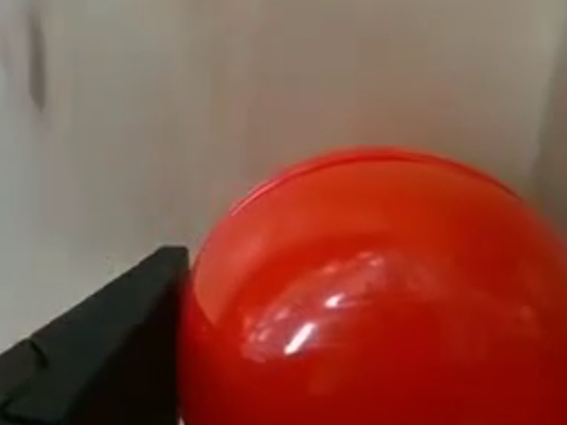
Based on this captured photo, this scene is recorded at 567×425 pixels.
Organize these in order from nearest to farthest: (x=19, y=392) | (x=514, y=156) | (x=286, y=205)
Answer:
(x=19, y=392) → (x=286, y=205) → (x=514, y=156)

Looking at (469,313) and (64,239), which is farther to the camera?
(64,239)

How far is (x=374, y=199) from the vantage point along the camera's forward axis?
0.083m

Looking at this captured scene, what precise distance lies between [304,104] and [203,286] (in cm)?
3.4

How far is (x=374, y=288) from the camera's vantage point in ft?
0.257

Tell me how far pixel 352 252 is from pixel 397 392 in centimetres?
1.5

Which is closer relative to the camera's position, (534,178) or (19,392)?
(19,392)

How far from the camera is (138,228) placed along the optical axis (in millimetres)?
114

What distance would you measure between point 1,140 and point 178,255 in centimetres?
3.3

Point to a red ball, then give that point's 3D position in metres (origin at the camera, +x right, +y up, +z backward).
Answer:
(392, 354), at (0.012, -0.015, -0.078)

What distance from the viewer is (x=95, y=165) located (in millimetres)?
111

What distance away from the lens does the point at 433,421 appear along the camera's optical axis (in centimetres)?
7.7

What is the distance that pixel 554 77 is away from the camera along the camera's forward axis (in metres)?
0.103

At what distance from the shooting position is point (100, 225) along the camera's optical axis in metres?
0.115

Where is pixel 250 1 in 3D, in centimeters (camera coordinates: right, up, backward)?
(-0.5, 3.0, -10.2)

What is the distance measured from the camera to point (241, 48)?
0.104 m

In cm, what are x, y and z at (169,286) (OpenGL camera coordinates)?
(-1.4, -0.9, -9.1)
